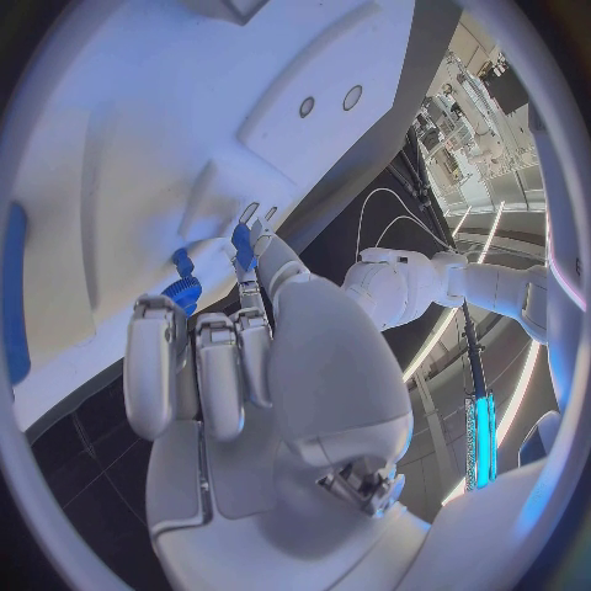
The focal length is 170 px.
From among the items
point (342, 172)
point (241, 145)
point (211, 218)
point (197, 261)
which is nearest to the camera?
point (241, 145)

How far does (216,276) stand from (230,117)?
7.06 inches

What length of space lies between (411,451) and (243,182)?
3.366 metres

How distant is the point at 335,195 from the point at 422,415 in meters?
3.160

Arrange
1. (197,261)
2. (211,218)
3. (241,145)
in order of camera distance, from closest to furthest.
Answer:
(241,145)
(211,218)
(197,261)

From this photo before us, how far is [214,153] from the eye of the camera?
2.98 inches

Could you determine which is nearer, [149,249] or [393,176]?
[149,249]

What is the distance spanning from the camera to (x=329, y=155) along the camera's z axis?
163 millimetres

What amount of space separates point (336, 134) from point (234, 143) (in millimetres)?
111

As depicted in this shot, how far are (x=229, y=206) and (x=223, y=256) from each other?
84 mm

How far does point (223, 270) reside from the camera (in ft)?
0.736

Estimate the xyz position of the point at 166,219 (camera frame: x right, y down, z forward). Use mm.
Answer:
(-77, -38, 83)

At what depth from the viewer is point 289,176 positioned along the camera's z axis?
142 millimetres

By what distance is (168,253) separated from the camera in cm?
10.6

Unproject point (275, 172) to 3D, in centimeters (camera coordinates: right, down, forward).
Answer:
(-1.3, -8.6, 13.0)

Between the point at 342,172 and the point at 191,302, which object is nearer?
the point at 191,302

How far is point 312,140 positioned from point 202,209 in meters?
0.100

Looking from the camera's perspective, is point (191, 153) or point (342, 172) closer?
point (191, 153)

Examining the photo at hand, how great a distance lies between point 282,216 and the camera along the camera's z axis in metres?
0.221

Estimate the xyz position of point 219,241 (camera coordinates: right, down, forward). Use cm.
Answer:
(-7.1, -4.4, 15.8)

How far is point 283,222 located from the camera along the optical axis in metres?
0.257

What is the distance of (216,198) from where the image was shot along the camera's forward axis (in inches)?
3.94

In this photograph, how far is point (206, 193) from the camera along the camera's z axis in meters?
0.090
